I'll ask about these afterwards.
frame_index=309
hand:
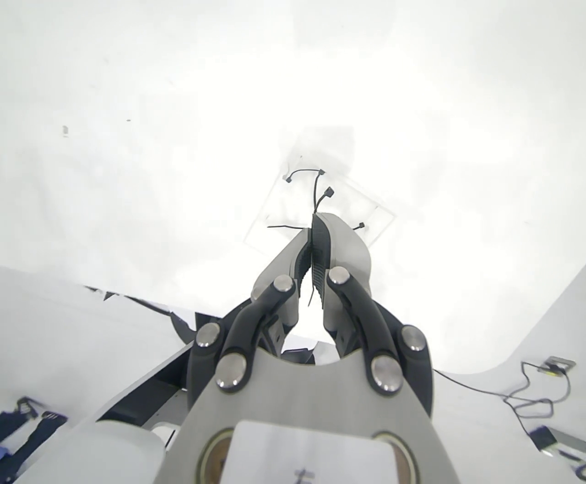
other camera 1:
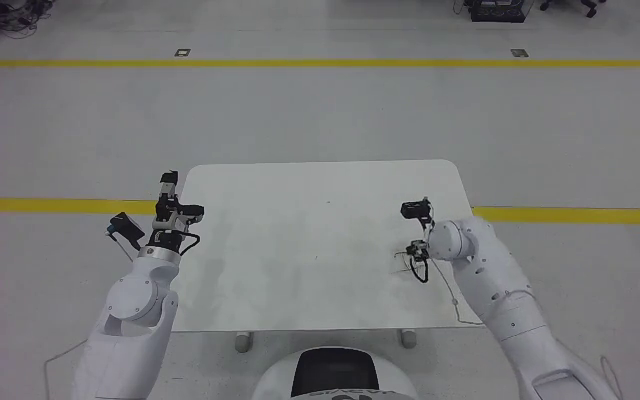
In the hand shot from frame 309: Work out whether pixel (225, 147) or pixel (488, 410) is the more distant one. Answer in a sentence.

I'd go with pixel (488, 410).

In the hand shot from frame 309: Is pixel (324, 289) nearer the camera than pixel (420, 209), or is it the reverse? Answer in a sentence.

Pretty sure it's pixel (324, 289).

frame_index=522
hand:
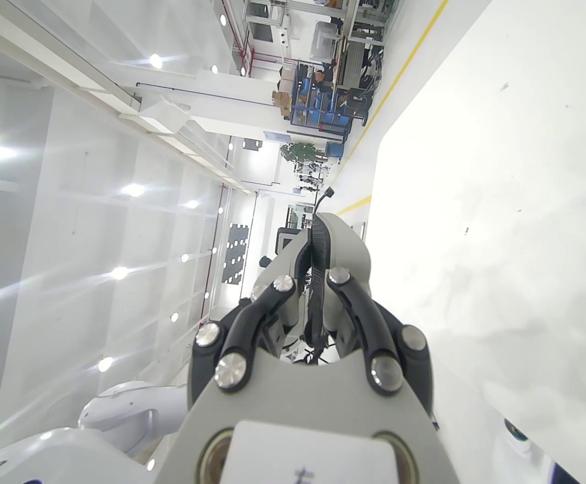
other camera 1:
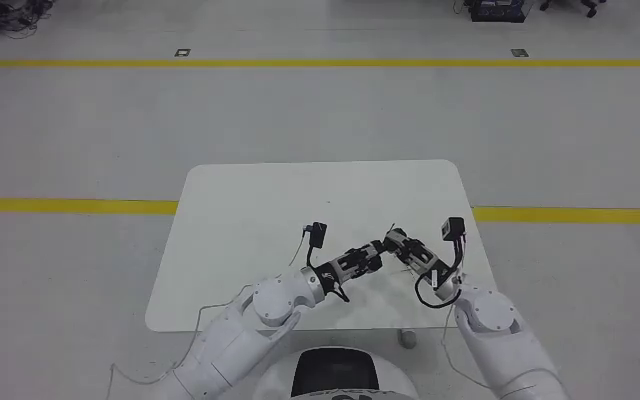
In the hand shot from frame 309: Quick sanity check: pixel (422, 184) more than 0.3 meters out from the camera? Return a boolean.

False

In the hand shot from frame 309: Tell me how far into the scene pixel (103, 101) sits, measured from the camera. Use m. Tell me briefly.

Somewhere near 0.194 meters.

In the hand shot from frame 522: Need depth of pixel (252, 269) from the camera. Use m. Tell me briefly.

About 7.868 meters from the camera.

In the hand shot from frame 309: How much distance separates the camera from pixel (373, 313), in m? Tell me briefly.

Around 0.073 meters.

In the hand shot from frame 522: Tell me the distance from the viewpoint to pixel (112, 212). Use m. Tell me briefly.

Around 4.296 meters.

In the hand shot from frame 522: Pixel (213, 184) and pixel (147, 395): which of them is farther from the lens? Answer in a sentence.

The farther one is pixel (213, 184).

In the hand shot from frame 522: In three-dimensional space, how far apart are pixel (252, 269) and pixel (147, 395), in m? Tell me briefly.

Close to 7.772 meters.

